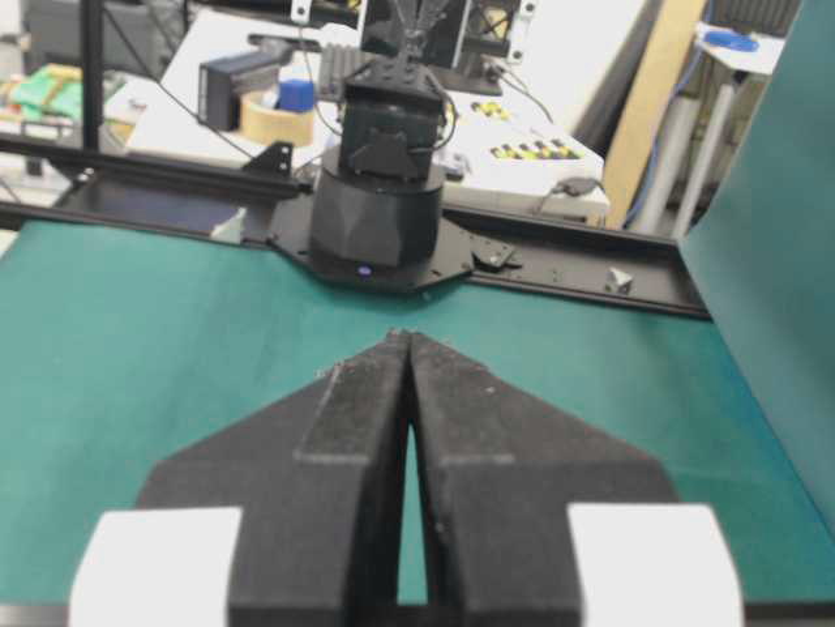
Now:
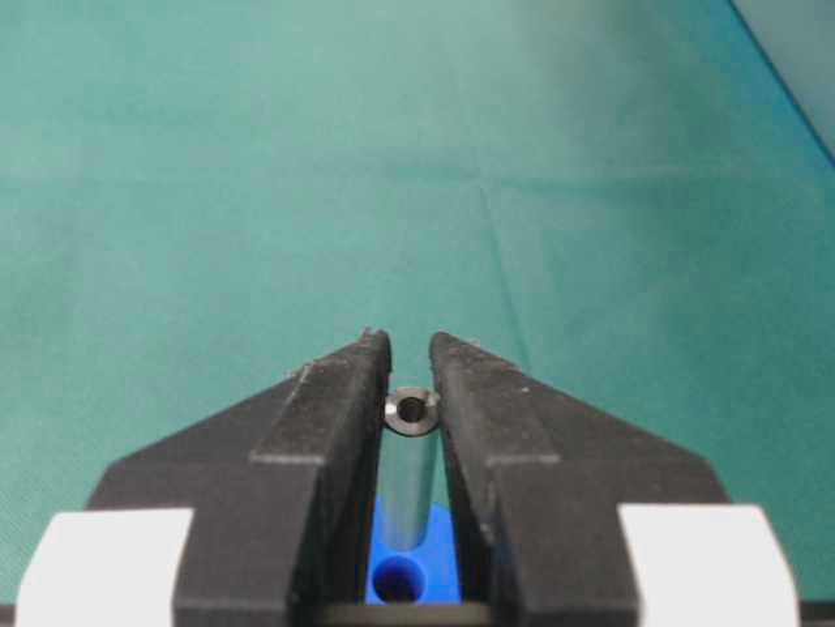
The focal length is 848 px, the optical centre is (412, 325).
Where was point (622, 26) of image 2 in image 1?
[686, 379]
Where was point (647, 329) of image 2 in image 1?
hidden
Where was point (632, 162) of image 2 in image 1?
[685, 460]
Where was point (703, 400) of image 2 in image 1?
hidden
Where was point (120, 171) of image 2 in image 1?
hidden
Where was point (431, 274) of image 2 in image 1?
hidden
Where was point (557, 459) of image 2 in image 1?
on the gripper
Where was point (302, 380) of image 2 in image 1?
on the gripper
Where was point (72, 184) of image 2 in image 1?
hidden
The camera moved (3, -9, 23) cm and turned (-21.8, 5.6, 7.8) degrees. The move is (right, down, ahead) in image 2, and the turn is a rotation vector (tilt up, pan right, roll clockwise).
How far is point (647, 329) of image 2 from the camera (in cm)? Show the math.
Same point in image 1: hidden, so can't triangulate
Depth ~ 34.0 cm
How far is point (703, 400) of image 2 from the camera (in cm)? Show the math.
Same point in image 1: hidden, so can't triangulate
Depth ~ 32.1 cm
